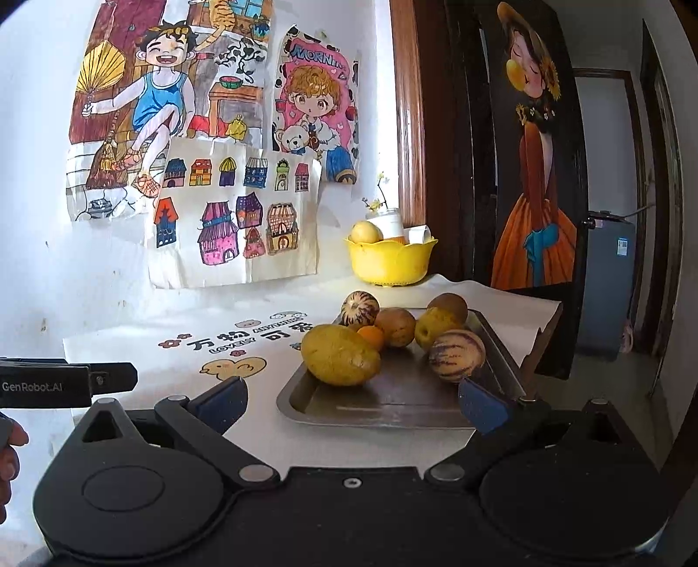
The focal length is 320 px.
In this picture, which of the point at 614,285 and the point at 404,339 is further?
the point at 614,285

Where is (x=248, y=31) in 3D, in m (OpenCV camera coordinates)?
(-0.208, -0.541, 0.462)

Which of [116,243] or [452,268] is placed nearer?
[116,243]

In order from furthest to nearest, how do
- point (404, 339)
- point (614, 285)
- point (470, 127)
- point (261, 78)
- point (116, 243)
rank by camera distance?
point (614, 285)
point (470, 127)
point (261, 78)
point (116, 243)
point (404, 339)

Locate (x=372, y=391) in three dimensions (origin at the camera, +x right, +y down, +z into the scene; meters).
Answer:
(0.018, 0.078, 0.276)

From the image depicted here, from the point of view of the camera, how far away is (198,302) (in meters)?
0.52

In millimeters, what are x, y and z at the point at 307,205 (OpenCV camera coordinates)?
(-94, -203, 666)

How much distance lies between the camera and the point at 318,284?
0.72 metres

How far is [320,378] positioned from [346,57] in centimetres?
78.5

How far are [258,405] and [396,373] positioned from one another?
133 millimetres

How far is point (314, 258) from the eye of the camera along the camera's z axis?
70.9cm

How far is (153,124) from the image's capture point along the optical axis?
398 mm

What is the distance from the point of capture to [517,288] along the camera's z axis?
3.468 feet

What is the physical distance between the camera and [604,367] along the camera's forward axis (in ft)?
4.82

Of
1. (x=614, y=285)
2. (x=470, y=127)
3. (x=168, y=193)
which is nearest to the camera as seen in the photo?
(x=168, y=193)

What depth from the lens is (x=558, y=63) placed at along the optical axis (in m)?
0.97

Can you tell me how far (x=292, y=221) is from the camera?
64.3 cm

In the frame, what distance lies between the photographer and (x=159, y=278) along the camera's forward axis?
0.45 meters

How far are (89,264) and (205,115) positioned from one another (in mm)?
317

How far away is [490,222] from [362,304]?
0.72 metres

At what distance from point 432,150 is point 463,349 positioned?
654 millimetres

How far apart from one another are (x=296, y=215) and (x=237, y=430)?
51.0 cm

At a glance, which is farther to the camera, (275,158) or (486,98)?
(486,98)
